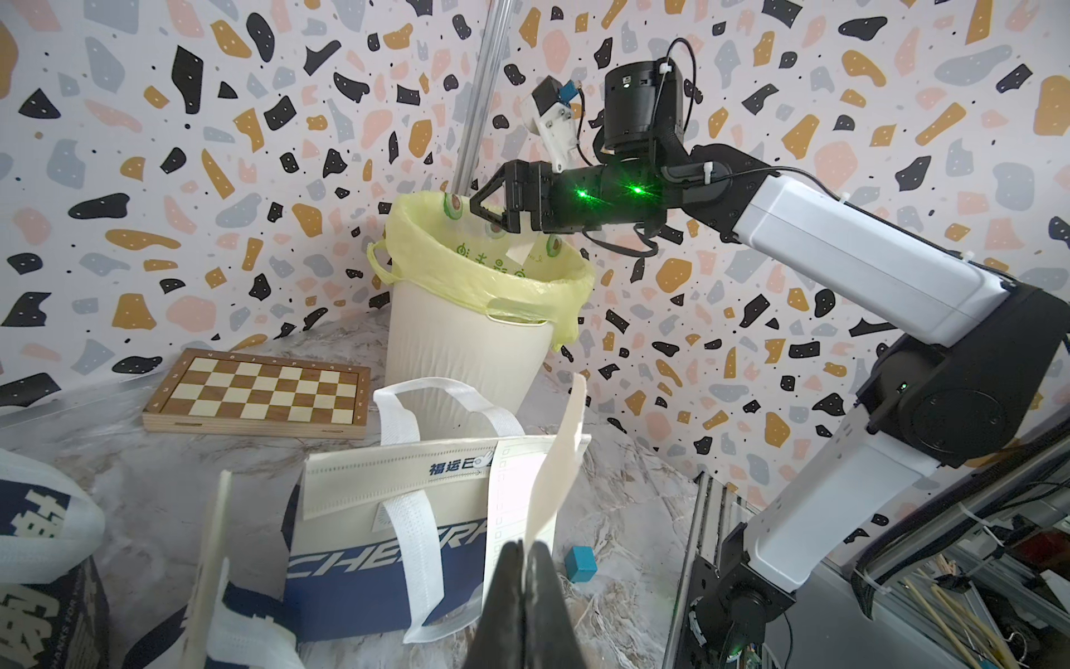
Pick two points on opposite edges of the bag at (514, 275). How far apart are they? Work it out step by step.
Real span ≈ 25.5 cm
Edges: (385, 224), (584, 303)
Span in pixels = √((584 - 385)² + (303 - 224)²) = 214 px
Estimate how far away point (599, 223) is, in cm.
39.0
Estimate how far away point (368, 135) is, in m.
0.622
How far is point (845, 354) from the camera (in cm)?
59.5
